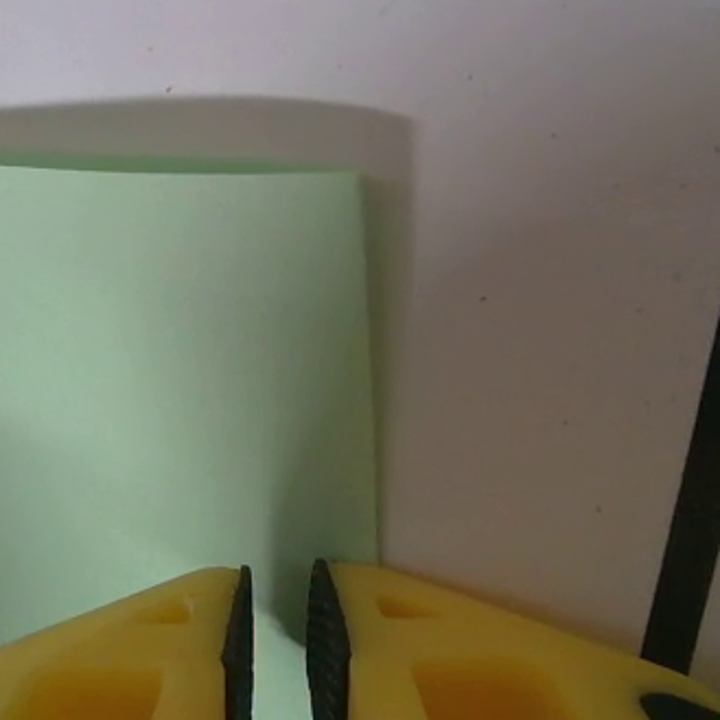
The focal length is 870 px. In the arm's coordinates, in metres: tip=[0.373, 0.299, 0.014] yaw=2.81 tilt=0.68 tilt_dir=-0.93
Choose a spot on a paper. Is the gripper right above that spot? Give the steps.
Paper: pixel (101, 364)
Going straight down, the gripper lands at: (302, 600)
Error right in the picture ≈ -0.027 m
Error up in the picture ≈ 0.024 m
Picture right, in the arm's axes = (cos(yaw), sin(yaw)) = (cos(2.81), sin(2.81)) = (-0.946, 0.326)
Picture up, in the arm's axes = (-sin(yaw), cos(yaw)) = (-0.326, -0.946)
Move = error right × picture right + error up × picture up = -0.027 × (-0.946, 0.326) + 0.024 × (-0.326, -0.946) = (0.018, -0.032) m
New position = tip + move = (0.373, 0.299) + (0.018, -0.032) = (0.391, 0.267) m
Length of the move = √(0.018² + (-0.032)²) = 0.037 m
Lined up (within 0.02 m)? 0.037 ≥ 0.02, so no
